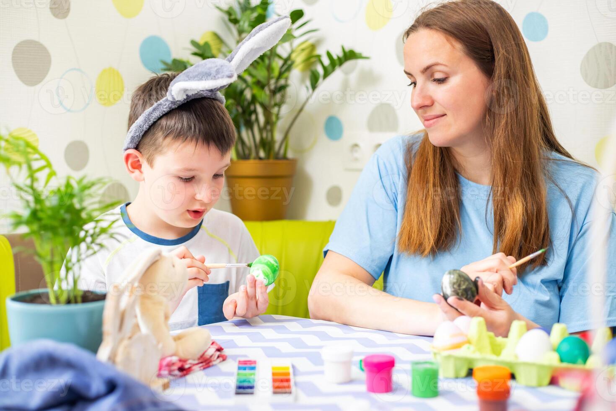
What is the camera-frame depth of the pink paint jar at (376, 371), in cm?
69.8
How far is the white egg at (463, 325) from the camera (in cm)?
80.9
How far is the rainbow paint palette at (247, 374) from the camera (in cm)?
72.1
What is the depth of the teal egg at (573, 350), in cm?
71.7
